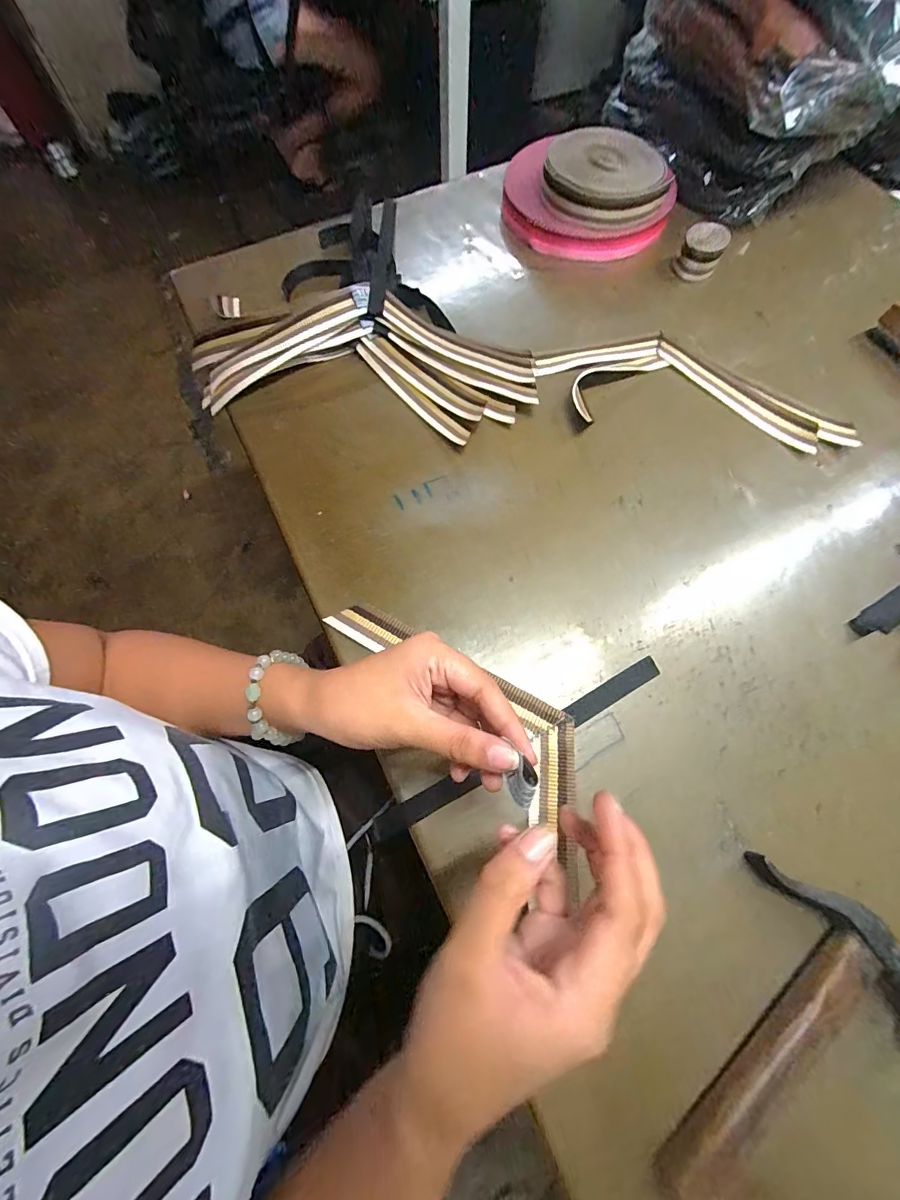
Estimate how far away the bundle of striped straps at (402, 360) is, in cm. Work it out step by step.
Opposite edges: (194, 349), (537, 395)
Real span: about 34.3 cm
Span in pixels = sqrt((537 - 194)^2 + (395 - 349)^2) = 346 px
Focal length: about 420 px
Distance from the camera = focal length * real span / span in pixels = 420 * 34.3 / 346 = 41.6 cm
